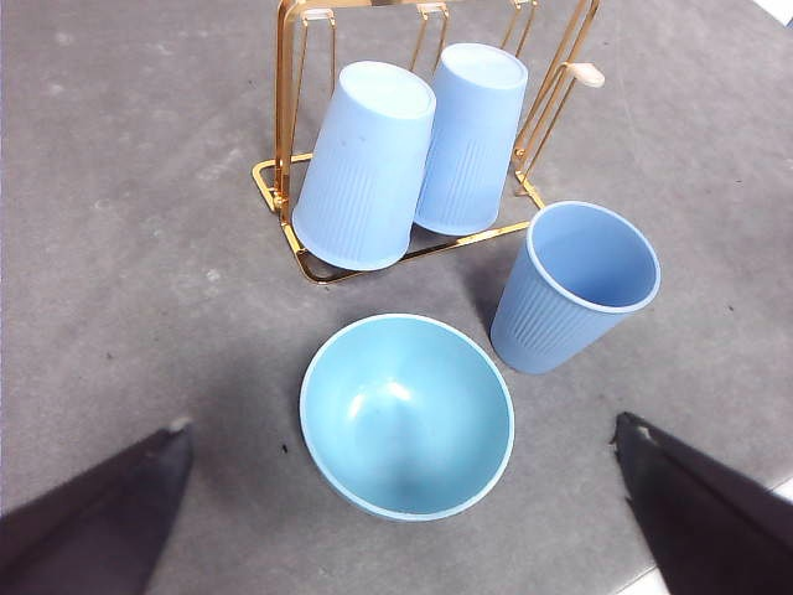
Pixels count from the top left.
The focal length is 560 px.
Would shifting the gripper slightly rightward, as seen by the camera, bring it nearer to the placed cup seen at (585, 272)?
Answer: yes
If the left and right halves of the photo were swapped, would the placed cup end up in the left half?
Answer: yes
